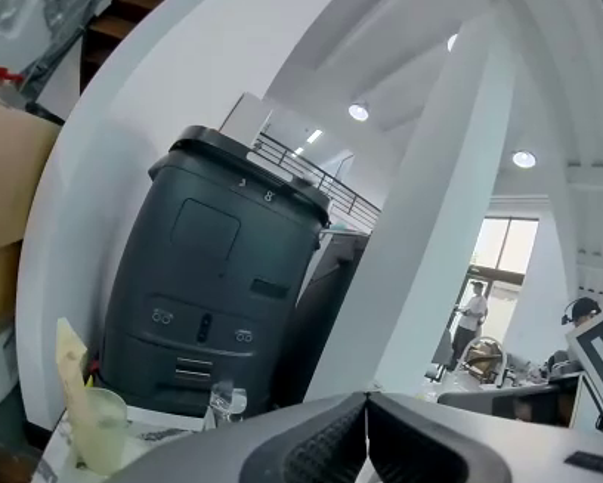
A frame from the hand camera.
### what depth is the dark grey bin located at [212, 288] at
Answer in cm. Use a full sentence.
From where the picture was taken, the dark grey bin located at [212, 288] is about 60.0 centimetres away.

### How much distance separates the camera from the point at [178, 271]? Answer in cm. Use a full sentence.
From where the picture was taken, the point at [178, 271] is about 56.9 centimetres away.

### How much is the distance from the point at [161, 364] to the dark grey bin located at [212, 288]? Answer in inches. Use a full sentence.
The Euclidean distance from the point at [161, 364] to the dark grey bin located at [212, 288] measures 10.2 inches.

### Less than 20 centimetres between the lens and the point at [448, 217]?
No

